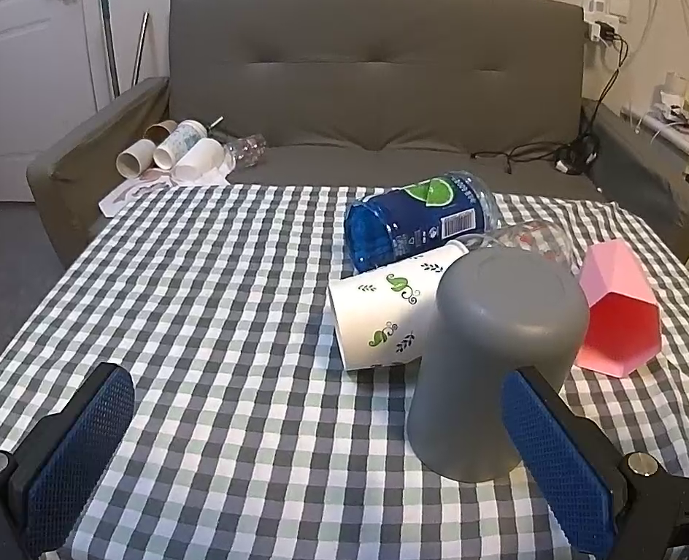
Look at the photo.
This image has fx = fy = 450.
<question>distance from camera to the point at (368, 479)?</question>
<answer>about 21.0 cm</answer>
<question>quick check: the point at (3, 412) or the point at (299, 139) closer to cam?</question>
<answer>the point at (3, 412)</answer>
<question>What's the depth of the point at (109, 429) in this frame?</question>
<answer>about 8.8 cm</answer>
<question>distance camera the point at (318, 52)</question>
<answer>about 106.0 cm</answer>
<question>What is the distance between the camera and the point at (155, 144)?</question>
<answer>about 105.9 cm</answer>
<question>Give me the depth of the point at (428, 271).</question>
<answer>about 24.6 cm</answer>
<question>how far is it the point at (299, 139) to the point at (428, 271)</question>
<answer>about 99.6 cm</answer>
